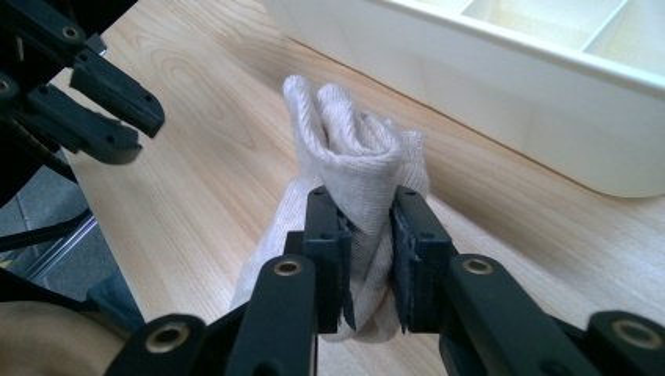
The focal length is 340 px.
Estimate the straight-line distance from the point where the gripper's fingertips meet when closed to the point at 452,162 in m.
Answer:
0.10

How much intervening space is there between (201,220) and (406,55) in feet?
0.53

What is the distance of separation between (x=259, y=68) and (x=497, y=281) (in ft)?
0.85

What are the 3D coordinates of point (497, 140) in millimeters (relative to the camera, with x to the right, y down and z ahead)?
(87, -25, 177)

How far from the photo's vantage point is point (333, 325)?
7.6 centimetres

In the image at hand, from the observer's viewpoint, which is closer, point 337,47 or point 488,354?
point 488,354

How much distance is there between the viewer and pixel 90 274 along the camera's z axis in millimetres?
1185

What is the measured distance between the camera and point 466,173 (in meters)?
0.18

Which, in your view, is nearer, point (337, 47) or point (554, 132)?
point (554, 132)

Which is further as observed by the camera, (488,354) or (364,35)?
(364,35)

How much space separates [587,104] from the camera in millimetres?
113

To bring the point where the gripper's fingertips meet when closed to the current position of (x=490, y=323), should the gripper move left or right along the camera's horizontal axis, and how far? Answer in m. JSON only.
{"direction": "right", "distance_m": 0.016}

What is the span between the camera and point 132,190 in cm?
26.4

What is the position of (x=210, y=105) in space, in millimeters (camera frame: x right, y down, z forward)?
(-98, -68, 276)

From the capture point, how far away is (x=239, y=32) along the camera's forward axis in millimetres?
309

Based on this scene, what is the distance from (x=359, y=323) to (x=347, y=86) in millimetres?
179

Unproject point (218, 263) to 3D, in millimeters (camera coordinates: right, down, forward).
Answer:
(-69, 46, 207)

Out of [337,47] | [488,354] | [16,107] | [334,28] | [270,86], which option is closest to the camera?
[488,354]

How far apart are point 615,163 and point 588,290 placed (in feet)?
0.17

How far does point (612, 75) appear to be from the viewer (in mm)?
98

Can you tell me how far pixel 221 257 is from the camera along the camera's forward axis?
208 mm

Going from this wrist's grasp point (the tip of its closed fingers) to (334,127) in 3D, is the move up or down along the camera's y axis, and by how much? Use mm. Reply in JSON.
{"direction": "up", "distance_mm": 24}

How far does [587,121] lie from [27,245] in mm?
1667

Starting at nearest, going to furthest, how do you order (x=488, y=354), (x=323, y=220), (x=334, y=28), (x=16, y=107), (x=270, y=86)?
(x=488, y=354) → (x=323, y=220) → (x=16, y=107) → (x=334, y=28) → (x=270, y=86)

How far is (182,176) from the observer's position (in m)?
0.25

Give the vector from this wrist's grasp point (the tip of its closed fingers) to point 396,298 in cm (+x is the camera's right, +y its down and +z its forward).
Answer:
(0.8, 2.0, -2.5)

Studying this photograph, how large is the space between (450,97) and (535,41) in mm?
65
